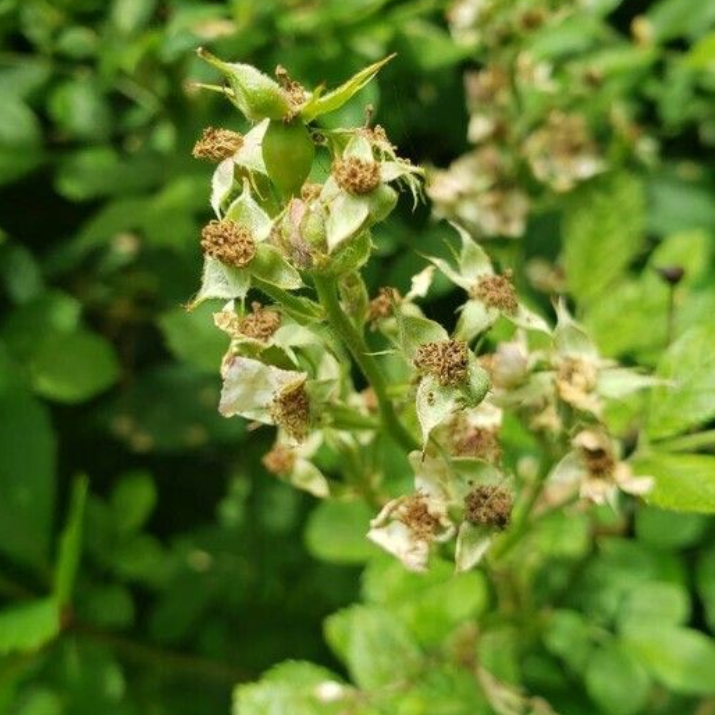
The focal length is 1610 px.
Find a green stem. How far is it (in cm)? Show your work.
Position in the image: (362, 359)
Edges: (317, 276), (411, 451)
Span in the image = sqrt((411 - 317)^2 + (451 - 276)^2) = 199 px
Actual span: about 2.2 cm
Distance = focal length * actual span / span in the image = 1610 * 2.2 / 199 = 17.8 cm
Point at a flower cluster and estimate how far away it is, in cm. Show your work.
Position in the image: (387, 338)
Edges: (212, 59), (529, 509)
Span in the image = sqrt((529 - 212)^2 + (509 - 59)^2) = 550 px
Actual span: about 6.5 cm
Distance = focal length * actual span / span in the image = 1610 * 6.5 / 550 = 19.0 cm
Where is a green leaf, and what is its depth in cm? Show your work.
Position in the image: (603, 234)
Edges: (579, 301), (623, 173)
Span in the image = sqrt((623 - 579)^2 + (301 - 173)^2) = 135 px
Actual span: about 2.2 cm
Distance = focal length * actual span / span in the image = 1610 * 2.2 / 135 = 26.2 cm
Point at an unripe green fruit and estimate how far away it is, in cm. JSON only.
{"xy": [288, 156], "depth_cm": 17.0}
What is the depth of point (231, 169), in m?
0.175
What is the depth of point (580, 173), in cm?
28.5
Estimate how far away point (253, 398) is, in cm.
18.3
